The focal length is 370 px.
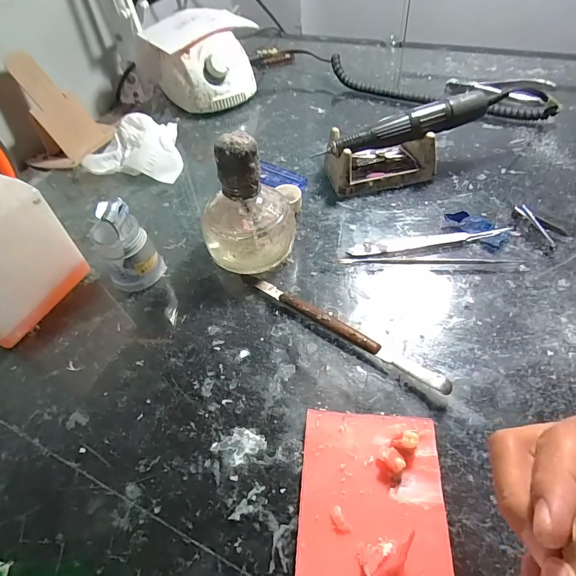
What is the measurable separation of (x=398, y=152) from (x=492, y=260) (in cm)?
15.9

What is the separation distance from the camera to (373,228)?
0.333 metres

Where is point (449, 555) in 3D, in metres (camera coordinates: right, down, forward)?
(0.080, 0.132, 0.183)

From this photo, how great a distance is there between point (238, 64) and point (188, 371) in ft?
1.357

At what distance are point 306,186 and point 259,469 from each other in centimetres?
26.6

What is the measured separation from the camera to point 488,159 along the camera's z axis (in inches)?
15.12

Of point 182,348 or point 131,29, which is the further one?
point 131,29

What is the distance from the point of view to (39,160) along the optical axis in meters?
0.454

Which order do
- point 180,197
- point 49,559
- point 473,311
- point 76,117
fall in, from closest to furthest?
point 49,559
point 473,311
point 180,197
point 76,117

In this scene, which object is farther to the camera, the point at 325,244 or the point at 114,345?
the point at 325,244

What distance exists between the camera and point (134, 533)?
0.204 metres

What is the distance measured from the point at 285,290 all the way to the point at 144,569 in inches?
7.63

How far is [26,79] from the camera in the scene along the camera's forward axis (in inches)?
16.13

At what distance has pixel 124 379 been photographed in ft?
0.861

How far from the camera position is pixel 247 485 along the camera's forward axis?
213 millimetres

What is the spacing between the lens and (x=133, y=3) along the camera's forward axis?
1.520 ft

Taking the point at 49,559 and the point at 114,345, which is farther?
the point at 114,345

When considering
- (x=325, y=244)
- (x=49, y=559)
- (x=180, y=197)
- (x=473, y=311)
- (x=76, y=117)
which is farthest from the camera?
(x=76, y=117)

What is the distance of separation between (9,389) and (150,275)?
4.97 inches

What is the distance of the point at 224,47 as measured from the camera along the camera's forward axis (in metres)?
0.459

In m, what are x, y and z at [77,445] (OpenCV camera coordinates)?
(-0.134, 0.100, 0.235)

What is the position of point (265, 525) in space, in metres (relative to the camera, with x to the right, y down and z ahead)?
(-0.012, 0.129, 0.202)

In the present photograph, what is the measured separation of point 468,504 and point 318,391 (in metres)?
0.102
